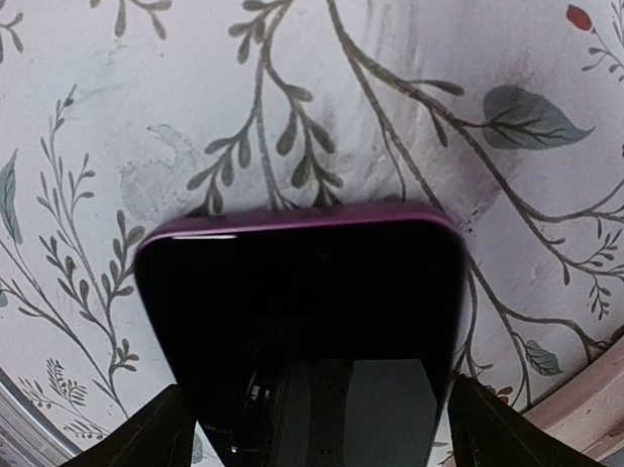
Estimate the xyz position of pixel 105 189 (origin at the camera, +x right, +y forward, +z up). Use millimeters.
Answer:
(-48, 70, 10)

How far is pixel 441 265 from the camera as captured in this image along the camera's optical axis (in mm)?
73

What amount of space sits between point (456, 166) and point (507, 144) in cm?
1.3

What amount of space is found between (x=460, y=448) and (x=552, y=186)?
0.245ft

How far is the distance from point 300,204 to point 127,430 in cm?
6.8

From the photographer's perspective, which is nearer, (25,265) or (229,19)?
(229,19)

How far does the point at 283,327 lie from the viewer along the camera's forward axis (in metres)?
0.080

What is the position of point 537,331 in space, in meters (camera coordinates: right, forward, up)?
(0.067, 0.084, -0.029)

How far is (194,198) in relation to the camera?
7.1cm

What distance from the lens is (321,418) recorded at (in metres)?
0.092

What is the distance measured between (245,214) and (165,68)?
35mm

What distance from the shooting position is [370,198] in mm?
70

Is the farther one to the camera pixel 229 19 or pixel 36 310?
pixel 36 310

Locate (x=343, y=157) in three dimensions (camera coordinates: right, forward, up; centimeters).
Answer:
(0.6, 6.7, 1.5)

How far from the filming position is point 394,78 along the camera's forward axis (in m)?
0.060

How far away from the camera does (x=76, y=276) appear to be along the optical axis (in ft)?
0.265

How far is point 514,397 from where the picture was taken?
0.317ft

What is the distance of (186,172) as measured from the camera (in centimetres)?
6.9

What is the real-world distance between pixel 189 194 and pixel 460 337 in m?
0.077

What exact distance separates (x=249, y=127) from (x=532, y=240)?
7.1cm
